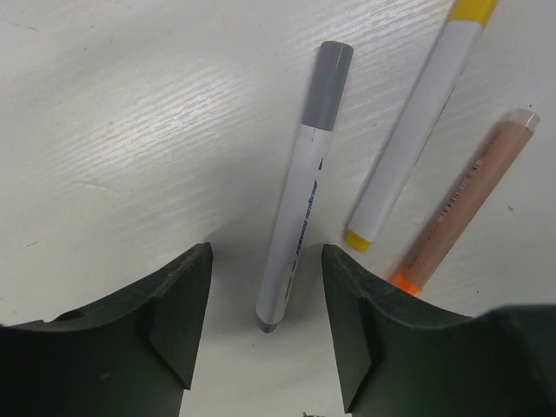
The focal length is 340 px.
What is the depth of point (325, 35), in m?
0.124
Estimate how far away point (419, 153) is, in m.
0.132
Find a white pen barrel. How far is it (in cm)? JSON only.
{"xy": [446, 62], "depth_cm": 12.1}
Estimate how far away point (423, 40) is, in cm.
12.4
